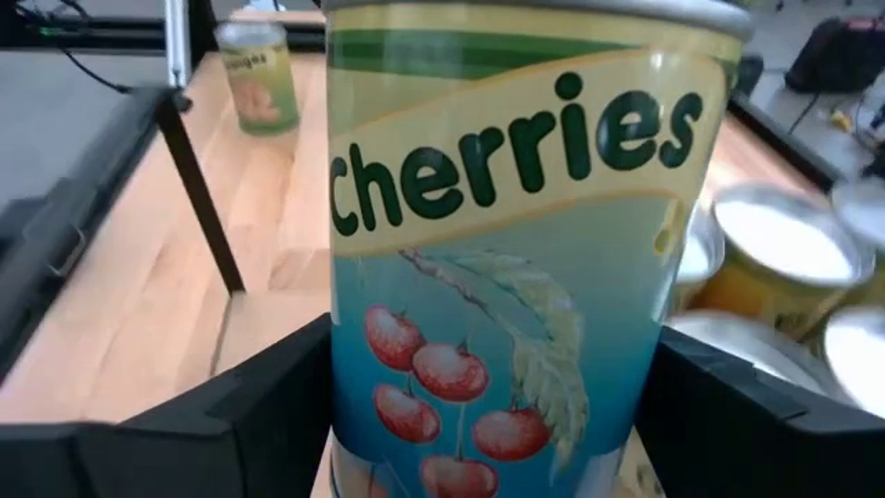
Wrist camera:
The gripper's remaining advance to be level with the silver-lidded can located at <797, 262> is 8.7cm.
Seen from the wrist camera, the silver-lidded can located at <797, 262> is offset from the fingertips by 14.7cm to the right.
